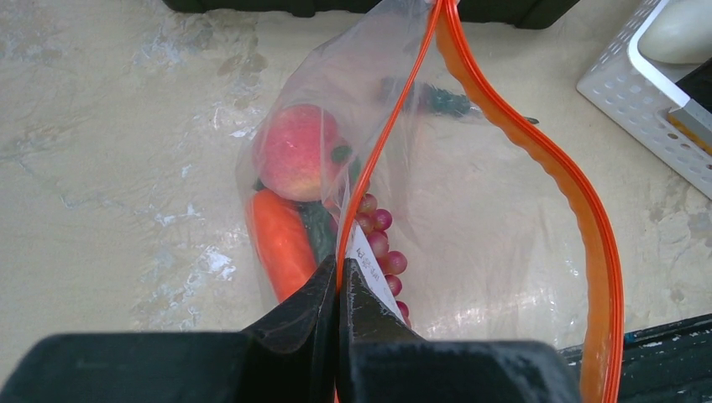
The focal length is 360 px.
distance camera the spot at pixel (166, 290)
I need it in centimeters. ~32.7 centimeters
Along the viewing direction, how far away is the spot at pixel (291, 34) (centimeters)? ~35.2 centimeters
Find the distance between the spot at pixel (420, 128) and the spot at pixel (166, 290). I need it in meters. ~0.280 meters
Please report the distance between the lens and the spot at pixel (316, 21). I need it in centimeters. ~35.4 centimeters
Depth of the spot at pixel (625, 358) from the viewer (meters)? ~0.341 meters
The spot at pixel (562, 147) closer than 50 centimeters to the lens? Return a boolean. True
